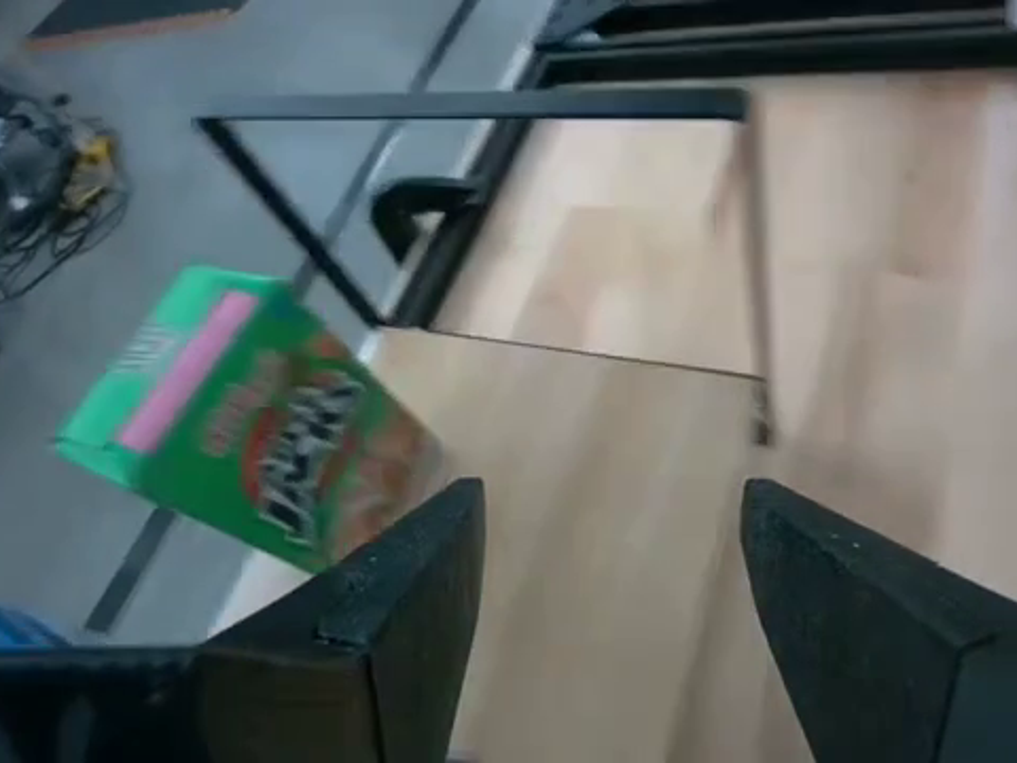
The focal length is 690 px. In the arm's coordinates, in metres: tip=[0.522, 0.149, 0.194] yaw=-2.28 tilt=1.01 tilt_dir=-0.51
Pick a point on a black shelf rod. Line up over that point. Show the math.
Black shelf rod: at (484, 107)
Where the gripper would land: (730, 722)
Error right in the picture ≈ -0.032 m
Error up in the picture ≈ 0.128 m
Picture right, in the arm's axes = (cos(yaw), sin(yaw)) = (cos(-2.28), sin(-2.28)) = (-0.651, -0.759)
Picture up, in the arm's axes = (-sin(yaw), cos(yaw)) = (0.759, -0.651)
Move = error right × picture right + error up × picture up = -0.032 × (-0.651, -0.759) + 0.128 × (0.759, -0.651) = (0.118, -0.059) m
Goal = tip + move = (0.522, 0.149) + (0.118, -0.059) = (0.640, 0.090) m
Distance to move = √(0.118² + (-0.059)²) = 0.132 m
Lined up before moving (within 0.02 m)? 0.132 ≥ 0.02, so no
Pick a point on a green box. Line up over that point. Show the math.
Green box: at (251, 444)
Where the gripper would land: (730, 722)
Error right in the picture ≈ -0.124 m
Error up in the picture ≈ 0.061 m
Picture right, in the arm's axes = (cos(yaw), sin(yaw)) = (cos(-2.28), sin(-2.28)) = (-0.651, -0.759)
Picture up, in the arm's axes = (-sin(yaw), cos(yaw)) = (0.759, -0.651)
Move = error right × picture right + error up × picture up = -0.124 × (-0.651, -0.759) + 0.061 × (0.759, -0.651) = (0.127, 0.054) m
Goal = tip + move = (0.522, 0.149) + (0.127, 0.054) = (0.649, 0.203) m
Distance to move = √(0.127² + 0.054²) = 0.138 m
Lined up before moving (within 0.02 m)? 0.138 ≥ 0.02, so no
